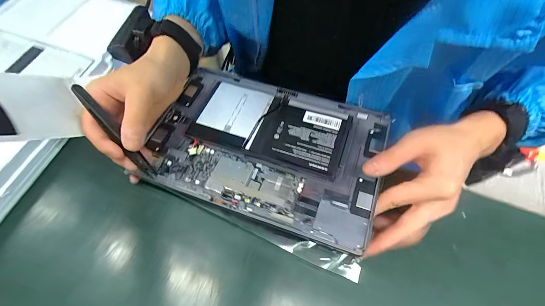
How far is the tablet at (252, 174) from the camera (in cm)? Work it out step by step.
Edge pixels: (156, 127), (379, 188)
True size across the line of sight ≈ 26.0 cm
Size in pixels = √((379 − 156)² + (188 − 127)²) = 231 px
Focal length ≈ 280 px
Depth = focal length × true size / size in pixels = 280 × 26.0 / 231 = 31.5 cm
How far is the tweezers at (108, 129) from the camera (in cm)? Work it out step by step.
Edge pixels: (76, 84), (150, 175)
True size across the line of sight ≈ 11.2 cm
Size in pixels = √((150 − 76)² + (175 − 84)²) = 117 px
Depth = focal length × true size / size in pixels = 280 × 11.2 / 117 = 26.8 cm
